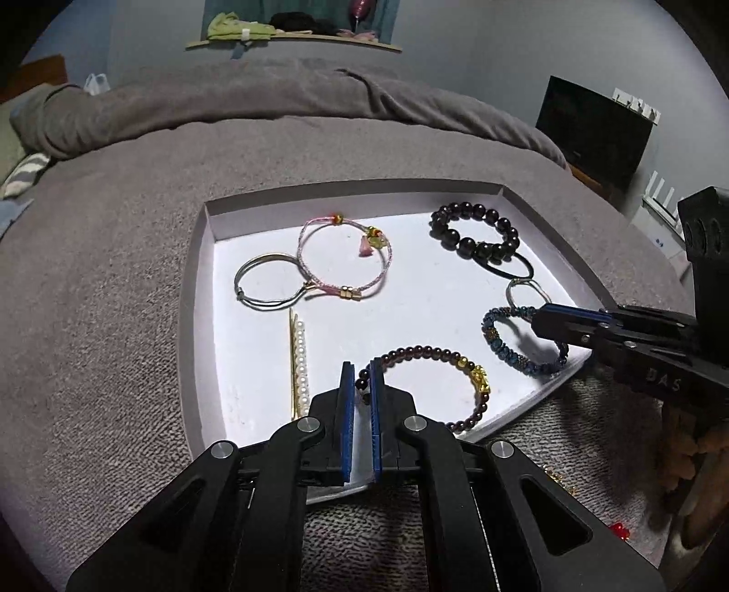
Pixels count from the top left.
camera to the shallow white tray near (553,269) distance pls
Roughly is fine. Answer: 0.22 m
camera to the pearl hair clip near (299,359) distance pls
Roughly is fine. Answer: 0.14 m
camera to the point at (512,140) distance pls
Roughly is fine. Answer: 0.67 m
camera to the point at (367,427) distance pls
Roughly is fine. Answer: 0.12 m
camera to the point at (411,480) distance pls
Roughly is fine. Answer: 0.06 m
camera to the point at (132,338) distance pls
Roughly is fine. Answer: 0.12 m
